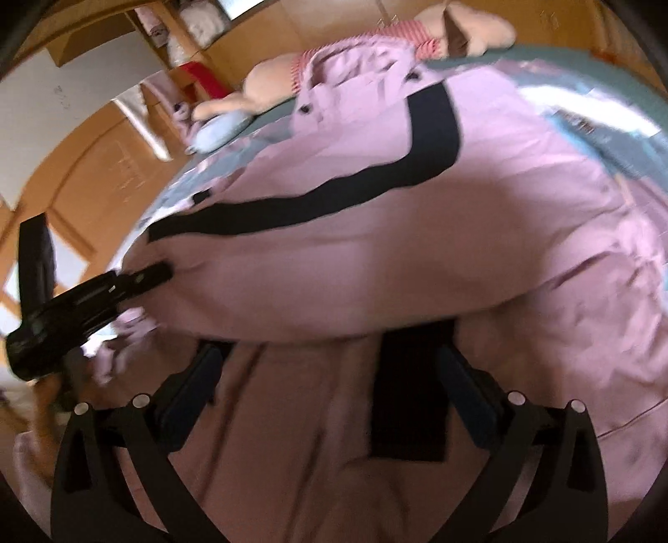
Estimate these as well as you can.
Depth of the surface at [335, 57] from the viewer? 38 centimeters
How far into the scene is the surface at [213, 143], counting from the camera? 77 centimeters
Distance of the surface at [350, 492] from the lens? 8 centimeters
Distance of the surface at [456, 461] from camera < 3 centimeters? no
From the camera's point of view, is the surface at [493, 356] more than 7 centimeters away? yes
